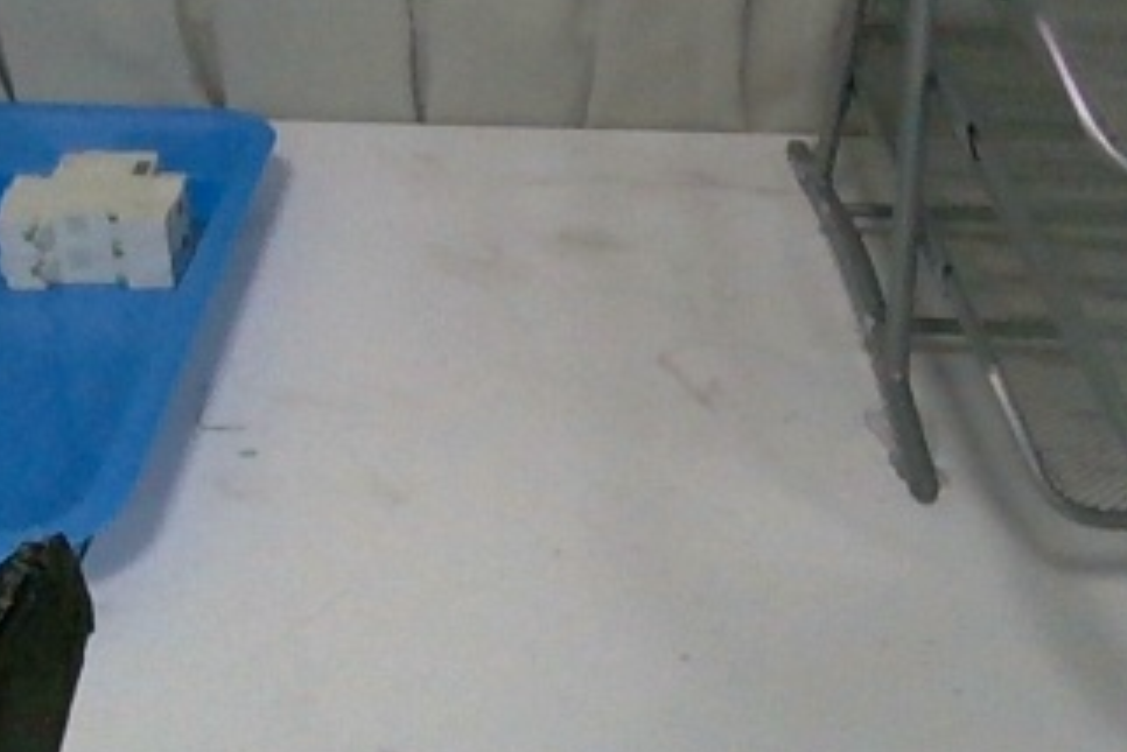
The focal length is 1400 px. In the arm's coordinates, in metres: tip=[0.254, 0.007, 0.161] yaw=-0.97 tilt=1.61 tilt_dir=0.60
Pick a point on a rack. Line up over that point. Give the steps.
Rack: at (922, 103)
Going straight down, the gripper lands: below the image
Offset right in the image ~ 0.147 m
Offset up in the image ~ 0.391 m
Image right, in the arm's axes = (cos(yaw), sin(yaw)) = (cos(-0.97), sin(-0.97)) = (0.565, -0.825)
Image up, in the arm's axes = (-sin(yaw), cos(yaw)) = (0.825, 0.565)
Move = offset right * image right + offset up * image up = 0.147 * (0.565, -0.825) + 0.391 * (0.825, 0.565) = (0.406, 0.100) m
Target = tip + move = (0.254, 0.007) + (0.406, 0.100) = (0.660, 0.107) m
Distance to move = sqrt(0.406**2 + 0.100**2) = 0.418 m
Lined up before the move (within 0.02 m)? 0.418 >= 0.02, so no
